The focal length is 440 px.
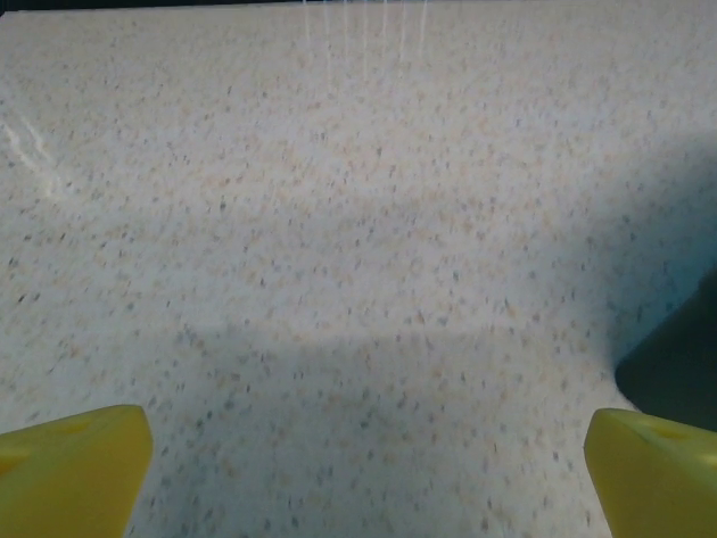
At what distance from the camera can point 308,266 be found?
212 millimetres

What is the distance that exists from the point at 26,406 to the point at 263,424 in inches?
3.74

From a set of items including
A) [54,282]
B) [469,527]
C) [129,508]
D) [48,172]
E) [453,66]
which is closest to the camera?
[129,508]

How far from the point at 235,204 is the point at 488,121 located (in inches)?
6.51

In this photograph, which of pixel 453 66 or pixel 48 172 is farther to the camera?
pixel 453 66

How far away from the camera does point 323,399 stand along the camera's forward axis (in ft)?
0.57

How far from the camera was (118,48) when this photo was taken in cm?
34.4

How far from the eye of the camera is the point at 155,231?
22.7 cm

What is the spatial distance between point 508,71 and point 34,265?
0.32 meters

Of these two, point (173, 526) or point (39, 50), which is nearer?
point (173, 526)

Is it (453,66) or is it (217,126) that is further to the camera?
(453,66)

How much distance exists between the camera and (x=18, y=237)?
0.743ft

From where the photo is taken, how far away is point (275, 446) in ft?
0.53

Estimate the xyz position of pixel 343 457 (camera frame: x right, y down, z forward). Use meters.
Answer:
(-0.006, 0.068, 0.160)

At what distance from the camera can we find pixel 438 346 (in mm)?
186

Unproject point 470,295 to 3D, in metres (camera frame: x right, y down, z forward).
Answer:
(0.051, 0.012, 0.201)

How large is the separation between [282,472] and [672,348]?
139 millimetres

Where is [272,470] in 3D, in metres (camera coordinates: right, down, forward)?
(-0.031, 0.072, 0.158)

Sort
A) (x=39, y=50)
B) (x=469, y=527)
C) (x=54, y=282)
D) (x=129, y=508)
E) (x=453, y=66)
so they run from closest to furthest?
(x=129, y=508) < (x=469, y=527) < (x=54, y=282) < (x=453, y=66) < (x=39, y=50)

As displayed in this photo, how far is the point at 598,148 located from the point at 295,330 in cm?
20.9

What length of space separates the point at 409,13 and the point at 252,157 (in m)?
0.22

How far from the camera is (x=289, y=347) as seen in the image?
187 mm

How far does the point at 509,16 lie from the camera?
36.8cm
